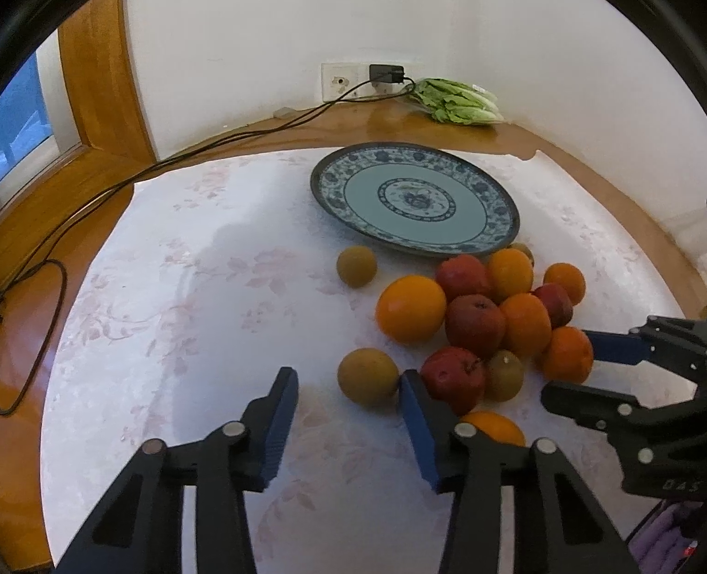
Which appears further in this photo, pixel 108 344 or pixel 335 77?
pixel 335 77

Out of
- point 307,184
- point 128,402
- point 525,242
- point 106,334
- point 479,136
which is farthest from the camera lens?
point 479,136

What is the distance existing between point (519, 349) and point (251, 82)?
51.5cm

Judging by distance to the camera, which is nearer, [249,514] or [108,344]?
[249,514]

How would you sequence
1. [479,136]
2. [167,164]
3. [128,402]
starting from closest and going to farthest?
[128,402] < [167,164] < [479,136]

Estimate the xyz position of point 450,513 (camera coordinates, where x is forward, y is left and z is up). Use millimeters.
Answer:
(88, -43, -97)

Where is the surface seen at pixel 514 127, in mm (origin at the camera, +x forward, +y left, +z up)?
(524, -389, 393)

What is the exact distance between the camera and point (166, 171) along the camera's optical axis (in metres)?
0.305

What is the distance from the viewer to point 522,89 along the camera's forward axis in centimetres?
48.3

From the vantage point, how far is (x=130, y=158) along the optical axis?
0.287 metres

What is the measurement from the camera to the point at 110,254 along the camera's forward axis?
183mm

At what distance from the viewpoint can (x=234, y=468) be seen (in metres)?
0.059

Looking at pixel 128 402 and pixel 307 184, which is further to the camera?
pixel 307 184

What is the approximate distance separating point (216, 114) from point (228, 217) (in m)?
0.302

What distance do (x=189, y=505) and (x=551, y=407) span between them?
17.9cm

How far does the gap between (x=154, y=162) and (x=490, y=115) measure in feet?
1.945

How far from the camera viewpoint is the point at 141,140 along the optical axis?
286 millimetres

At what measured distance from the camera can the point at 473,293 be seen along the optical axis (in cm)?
14.3

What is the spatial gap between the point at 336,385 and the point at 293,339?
1.32 inches

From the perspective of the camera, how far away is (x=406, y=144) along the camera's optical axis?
0.894 feet

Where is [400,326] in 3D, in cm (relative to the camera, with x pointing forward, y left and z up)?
(12.5, -2.1, -1.8)

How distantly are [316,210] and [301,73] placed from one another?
1.293 feet

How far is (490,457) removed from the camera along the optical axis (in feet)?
0.195
